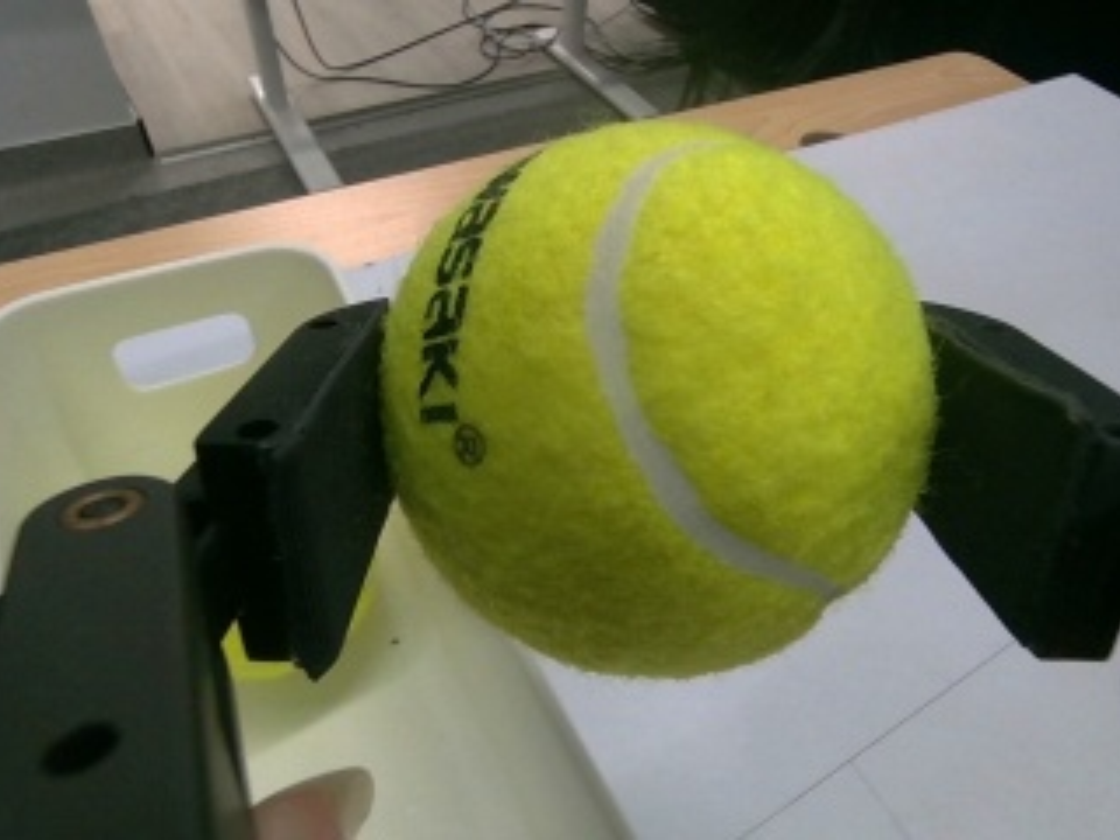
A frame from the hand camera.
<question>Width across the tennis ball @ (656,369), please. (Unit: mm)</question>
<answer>I'd estimate 64 millimetres.</answer>
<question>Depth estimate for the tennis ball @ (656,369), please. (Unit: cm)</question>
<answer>About 7.4 centimetres.</answer>
